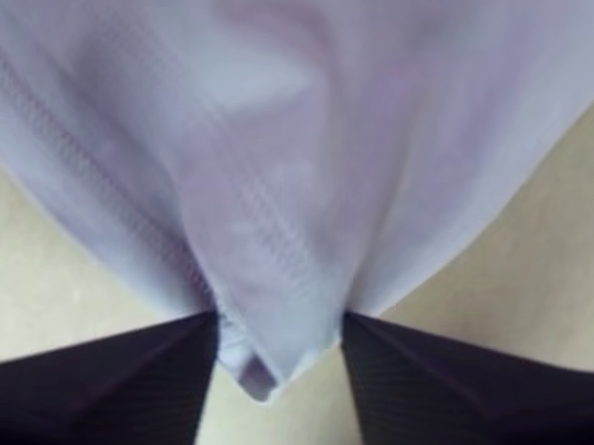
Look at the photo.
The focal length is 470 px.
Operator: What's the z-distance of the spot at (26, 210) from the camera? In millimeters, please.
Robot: 94 mm
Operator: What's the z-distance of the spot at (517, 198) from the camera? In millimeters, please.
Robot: 134 mm
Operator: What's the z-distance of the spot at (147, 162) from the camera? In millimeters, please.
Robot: 96 mm
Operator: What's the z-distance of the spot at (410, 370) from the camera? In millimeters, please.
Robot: 68 mm
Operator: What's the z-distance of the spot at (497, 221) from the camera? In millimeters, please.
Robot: 135 mm
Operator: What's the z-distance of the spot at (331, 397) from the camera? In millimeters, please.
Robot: 146 mm
